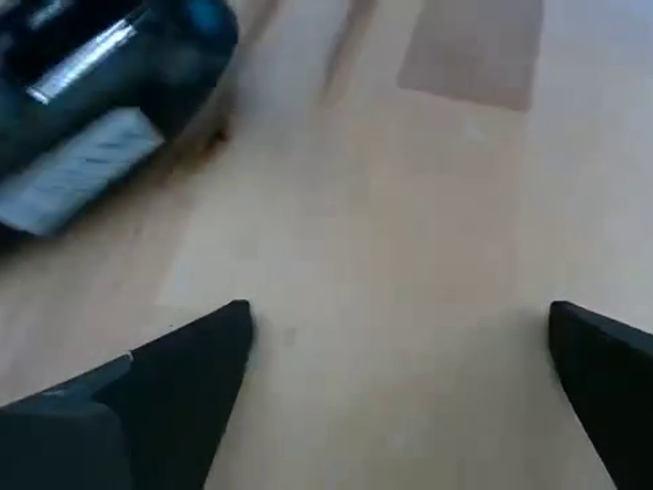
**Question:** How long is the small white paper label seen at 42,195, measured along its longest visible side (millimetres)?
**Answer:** I make the small white paper label seen at 42,195 about 44 millimetres.

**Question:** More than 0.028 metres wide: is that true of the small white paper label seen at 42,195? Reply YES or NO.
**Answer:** NO

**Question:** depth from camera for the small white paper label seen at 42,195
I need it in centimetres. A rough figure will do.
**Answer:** Maybe 11 centimetres.

